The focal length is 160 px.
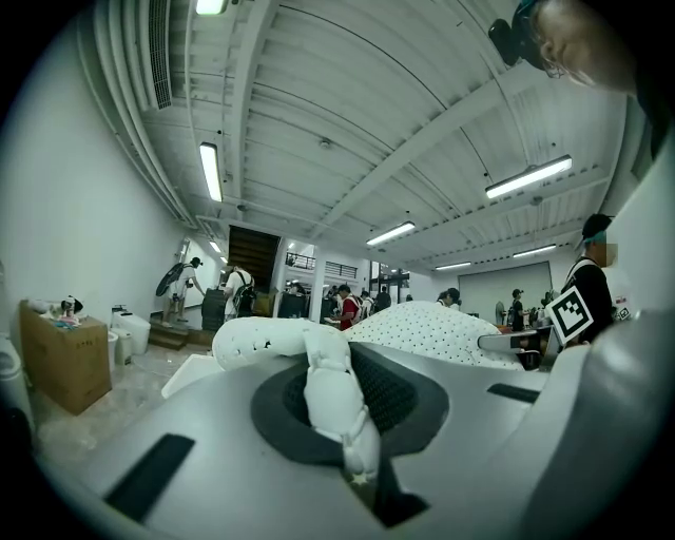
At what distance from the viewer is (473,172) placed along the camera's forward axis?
151.4 cm

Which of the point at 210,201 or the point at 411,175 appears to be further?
the point at 210,201

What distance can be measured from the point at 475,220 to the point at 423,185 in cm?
148.6

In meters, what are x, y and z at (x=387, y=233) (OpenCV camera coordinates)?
(0.895, -0.651, 2.898)

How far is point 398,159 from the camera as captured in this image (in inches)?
59.73

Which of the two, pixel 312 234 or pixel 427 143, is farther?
pixel 312 234

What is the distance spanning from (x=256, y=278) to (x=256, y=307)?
185.1cm

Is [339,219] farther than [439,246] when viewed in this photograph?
No

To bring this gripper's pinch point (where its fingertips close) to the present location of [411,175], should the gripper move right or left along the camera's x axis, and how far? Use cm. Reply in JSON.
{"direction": "right", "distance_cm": 94.5}

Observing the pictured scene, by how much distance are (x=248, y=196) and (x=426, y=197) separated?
3057mm

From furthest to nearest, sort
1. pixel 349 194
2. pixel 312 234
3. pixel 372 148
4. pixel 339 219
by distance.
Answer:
pixel 312 234
pixel 339 219
pixel 349 194
pixel 372 148

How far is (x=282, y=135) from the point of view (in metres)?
1.415

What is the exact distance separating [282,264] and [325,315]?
1718mm

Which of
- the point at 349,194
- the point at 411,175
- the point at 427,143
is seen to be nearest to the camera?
the point at 427,143

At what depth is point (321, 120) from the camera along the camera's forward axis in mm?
1251

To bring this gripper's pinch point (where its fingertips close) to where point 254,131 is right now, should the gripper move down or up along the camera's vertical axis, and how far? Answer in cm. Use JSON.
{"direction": "up", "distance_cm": 157.6}

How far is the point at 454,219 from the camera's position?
257.0 centimetres

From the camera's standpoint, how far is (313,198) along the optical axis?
102.07 inches

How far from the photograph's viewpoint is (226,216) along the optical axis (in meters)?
3.015

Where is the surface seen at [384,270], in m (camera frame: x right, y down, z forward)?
(1.499, 0.083, 5.268)

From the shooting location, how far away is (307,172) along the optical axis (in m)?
1.998

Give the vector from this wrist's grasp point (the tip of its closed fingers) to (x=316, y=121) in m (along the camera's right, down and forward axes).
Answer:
(-0.242, -1.534, 1.156)

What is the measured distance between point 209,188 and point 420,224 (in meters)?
3.690

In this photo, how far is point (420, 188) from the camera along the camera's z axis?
2036mm

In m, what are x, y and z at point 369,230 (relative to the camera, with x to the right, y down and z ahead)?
(0.669, -0.853, 3.514)

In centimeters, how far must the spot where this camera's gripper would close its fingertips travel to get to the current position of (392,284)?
538.7

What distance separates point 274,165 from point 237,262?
3264 mm
